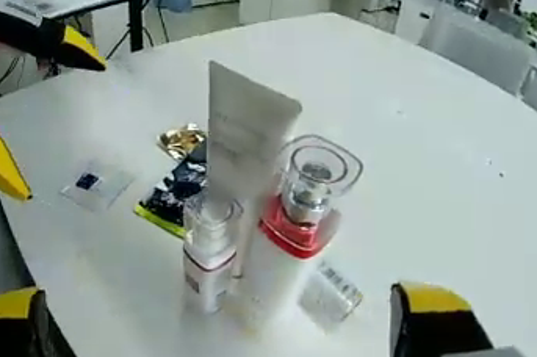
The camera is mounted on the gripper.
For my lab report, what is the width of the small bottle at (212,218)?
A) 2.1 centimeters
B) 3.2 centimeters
B) 3.2 centimeters

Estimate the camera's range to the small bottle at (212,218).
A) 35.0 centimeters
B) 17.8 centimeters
B) 17.8 centimeters

